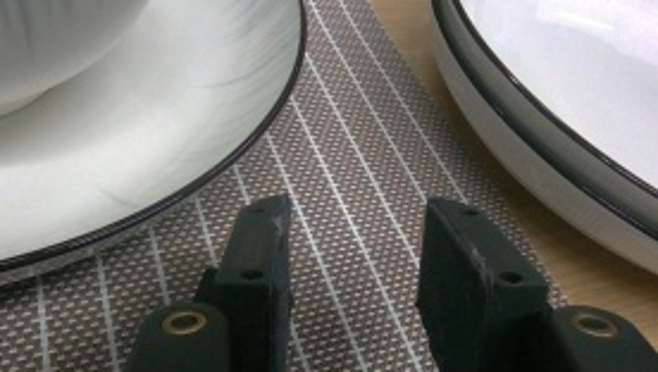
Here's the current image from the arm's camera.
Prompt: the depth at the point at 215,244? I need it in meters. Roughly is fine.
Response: 0.13

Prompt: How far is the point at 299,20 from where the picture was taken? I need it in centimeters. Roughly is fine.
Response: 14

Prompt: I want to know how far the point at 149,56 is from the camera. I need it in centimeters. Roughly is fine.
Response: 15

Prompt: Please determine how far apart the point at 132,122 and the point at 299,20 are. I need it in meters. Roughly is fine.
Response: 0.05

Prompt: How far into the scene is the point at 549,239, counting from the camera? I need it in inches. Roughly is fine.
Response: 6

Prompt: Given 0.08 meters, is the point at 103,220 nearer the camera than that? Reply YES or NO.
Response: NO

